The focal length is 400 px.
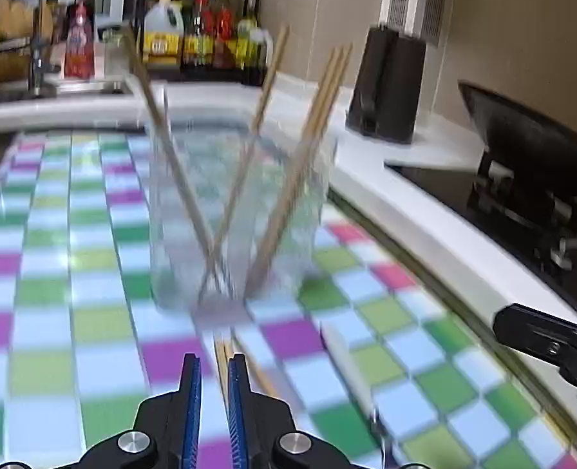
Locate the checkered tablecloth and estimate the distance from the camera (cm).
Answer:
(61,297), 30.0 cm

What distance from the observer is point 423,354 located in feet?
1.097

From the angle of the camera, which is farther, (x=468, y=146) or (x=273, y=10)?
(x=273, y=10)

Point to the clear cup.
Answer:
(238, 227)

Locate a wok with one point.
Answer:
(530,136)

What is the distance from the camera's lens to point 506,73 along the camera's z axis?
0.873 meters

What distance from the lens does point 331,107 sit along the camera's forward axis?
33.3cm

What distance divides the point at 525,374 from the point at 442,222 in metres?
0.219

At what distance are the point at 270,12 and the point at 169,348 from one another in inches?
47.50

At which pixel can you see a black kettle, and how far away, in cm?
[386, 85], 76.3 cm

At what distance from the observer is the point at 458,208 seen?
541mm

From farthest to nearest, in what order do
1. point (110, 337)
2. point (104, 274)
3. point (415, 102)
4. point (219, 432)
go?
point (415, 102) > point (104, 274) > point (110, 337) > point (219, 432)

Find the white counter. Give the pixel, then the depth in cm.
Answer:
(407, 207), 50.0 cm

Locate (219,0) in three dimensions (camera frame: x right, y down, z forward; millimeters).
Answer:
(-201, -820, 1196)

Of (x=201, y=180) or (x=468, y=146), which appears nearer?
(x=201, y=180)

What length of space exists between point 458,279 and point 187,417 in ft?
1.261

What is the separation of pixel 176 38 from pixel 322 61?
0.454m

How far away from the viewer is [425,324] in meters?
0.370

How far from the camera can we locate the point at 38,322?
0.267 m

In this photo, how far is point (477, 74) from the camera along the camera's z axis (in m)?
0.956

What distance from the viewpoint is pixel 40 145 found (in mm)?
603

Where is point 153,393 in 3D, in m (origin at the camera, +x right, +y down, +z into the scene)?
(-0.090, 0.109, 0.245)
